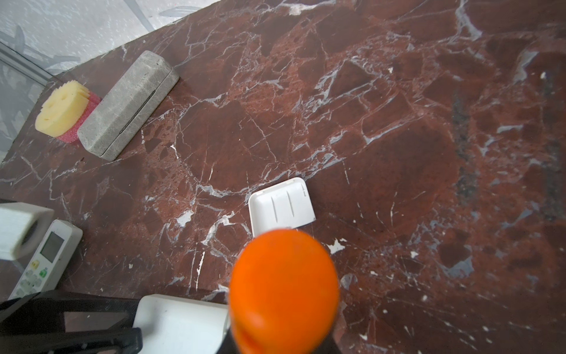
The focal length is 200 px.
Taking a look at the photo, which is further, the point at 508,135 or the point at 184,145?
the point at 184,145

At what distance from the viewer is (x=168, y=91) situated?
1.006 feet

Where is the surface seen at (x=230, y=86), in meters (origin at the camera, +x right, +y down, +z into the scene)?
(-0.060, -0.115, 0.266)

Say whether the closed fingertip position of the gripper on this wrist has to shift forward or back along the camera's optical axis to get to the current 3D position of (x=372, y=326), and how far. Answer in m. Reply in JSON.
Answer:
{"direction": "forward", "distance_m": 0.037}

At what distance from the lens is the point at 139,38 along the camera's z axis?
1.374 feet

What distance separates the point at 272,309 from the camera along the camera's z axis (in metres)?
0.061

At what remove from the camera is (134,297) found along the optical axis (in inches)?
7.97

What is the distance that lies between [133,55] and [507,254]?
579mm

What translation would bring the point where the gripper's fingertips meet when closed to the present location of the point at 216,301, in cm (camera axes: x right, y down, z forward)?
(-5.0, 5.0, 7.9)

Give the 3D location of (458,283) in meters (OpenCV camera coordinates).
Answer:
(0.115, 0.062, 0.125)

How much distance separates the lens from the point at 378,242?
0.147 metres

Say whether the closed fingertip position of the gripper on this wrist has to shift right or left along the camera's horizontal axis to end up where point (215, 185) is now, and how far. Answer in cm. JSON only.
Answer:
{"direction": "left", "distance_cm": 6.5}

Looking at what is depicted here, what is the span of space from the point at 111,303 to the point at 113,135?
208mm

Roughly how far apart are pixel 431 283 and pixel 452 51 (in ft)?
0.614

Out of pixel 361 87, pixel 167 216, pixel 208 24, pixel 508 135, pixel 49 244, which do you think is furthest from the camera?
pixel 208 24

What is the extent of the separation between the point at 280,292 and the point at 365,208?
12.0 centimetres

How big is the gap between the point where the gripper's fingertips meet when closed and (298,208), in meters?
0.080

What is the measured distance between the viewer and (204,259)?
191mm

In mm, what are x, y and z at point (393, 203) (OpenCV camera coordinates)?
(90, 18, 153)

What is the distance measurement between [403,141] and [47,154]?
1.913ft

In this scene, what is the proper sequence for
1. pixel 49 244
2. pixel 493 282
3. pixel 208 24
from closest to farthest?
1. pixel 493 282
2. pixel 49 244
3. pixel 208 24

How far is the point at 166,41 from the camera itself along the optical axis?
37.2cm

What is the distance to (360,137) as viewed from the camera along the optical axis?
18.0 centimetres

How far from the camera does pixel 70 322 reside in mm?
219

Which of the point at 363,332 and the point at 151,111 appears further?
the point at 151,111

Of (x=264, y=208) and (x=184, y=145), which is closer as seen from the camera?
(x=264, y=208)

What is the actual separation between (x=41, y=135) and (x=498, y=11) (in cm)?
73.4
